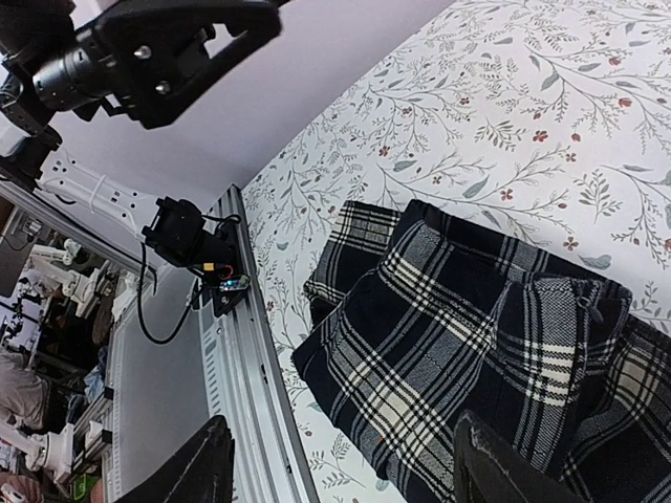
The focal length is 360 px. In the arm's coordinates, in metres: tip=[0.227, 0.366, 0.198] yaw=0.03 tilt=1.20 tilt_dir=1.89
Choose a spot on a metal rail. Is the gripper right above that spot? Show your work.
Metal rail: at (231, 367)
Spot straight below the gripper: (499, 446)
Gap right in the image ≈ -0.316 m
Gap up in the image ≈ 0.135 m
Image right, in the arm's axes = (cos(yaw), sin(yaw)) = (cos(0.03), sin(0.03)) = (1.000, 0.030)
Image up, in the arm's axes = (-sin(yaw), cos(yaw)) = (-0.030, 1.000)
Move = gap right * image right + gap up * image up = -0.316 * (1.000, 0.030) + 0.135 * (-0.030, 1.000) = (-0.320, 0.126) m
New position = tip + move = (0.227, 0.366) + (-0.320, 0.126) = (-0.093, 0.492) m
Distance to move = sqrt((-0.320)^2 + 0.126^2) = 0.344 m
Lined up (within 0.02 m)? 0.344 >= 0.02, so no
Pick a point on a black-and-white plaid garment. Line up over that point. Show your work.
Black-and-white plaid garment: at (473, 335)
Spot straight below the gripper: (499, 446)
Gap right in the image ≈ 0.010 m (as if seen from straight overhead; perspective puts the point's pixel left of the landing spot)
Gap up in the image ≈ 0.070 m
Image right, in the arm's axes = (cos(yaw), sin(yaw)) = (cos(0.03), sin(0.03)) = (1.000, 0.030)
Image up, in the arm's axes = (-sin(yaw), cos(yaw)) = (-0.030, 1.000)
Move = gap right * image right + gap up * image up = 0.010 * (1.000, 0.030) + 0.070 * (-0.030, 1.000) = (0.008, 0.070) m
New position = tip + move = (0.227, 0.366) + (0.008, 0.070) = (0.235, 0.436) m
Distance to move = sqrt(0.008^2 + 0.070^2) = 0.070 m
Lined up to begin with (within 0.02 m)? 0.070 >= 0.02, so no
